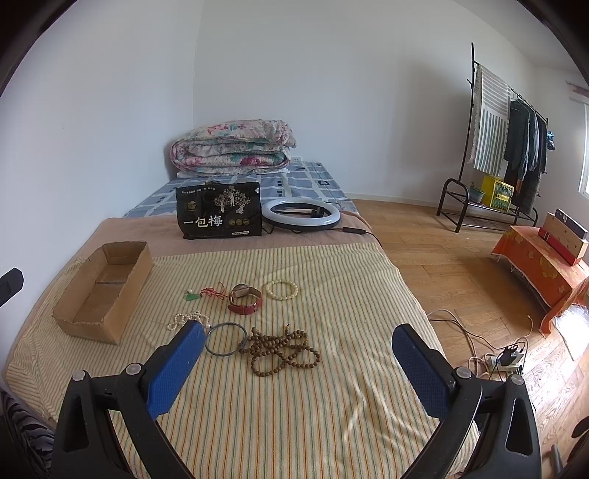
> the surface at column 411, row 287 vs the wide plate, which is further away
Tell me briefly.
I can't answer that: there isn't a wide plate in the photo.
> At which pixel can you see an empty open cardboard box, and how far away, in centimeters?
column 105, row 290, 37.3 centimeters
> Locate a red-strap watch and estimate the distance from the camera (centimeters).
column 244, row 299, 40.9 centimeters
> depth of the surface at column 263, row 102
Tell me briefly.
It's 140.4 centimeters away.
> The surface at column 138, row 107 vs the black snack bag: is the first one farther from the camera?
yes
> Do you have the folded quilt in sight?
yes
